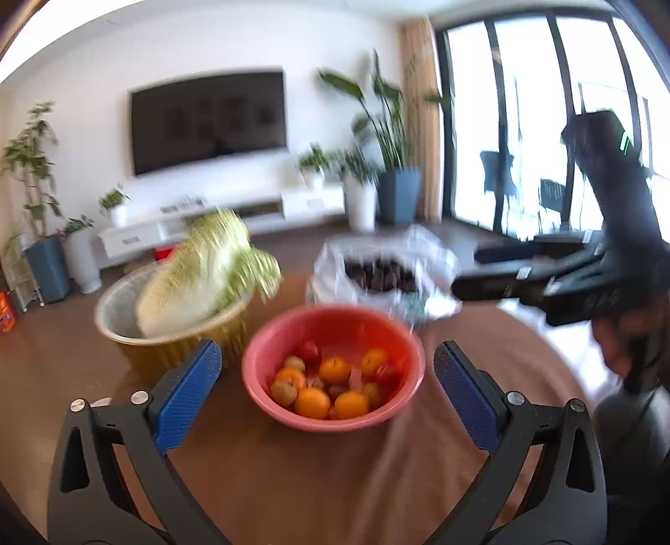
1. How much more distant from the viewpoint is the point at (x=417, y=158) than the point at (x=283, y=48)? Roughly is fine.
0.8 m
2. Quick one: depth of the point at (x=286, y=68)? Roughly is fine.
1.8 m
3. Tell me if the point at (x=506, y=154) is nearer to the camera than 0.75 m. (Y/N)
N
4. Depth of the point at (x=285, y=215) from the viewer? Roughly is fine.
2.0 m
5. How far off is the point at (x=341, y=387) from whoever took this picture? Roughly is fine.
0.3 m
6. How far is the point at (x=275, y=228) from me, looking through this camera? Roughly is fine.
2.2 m
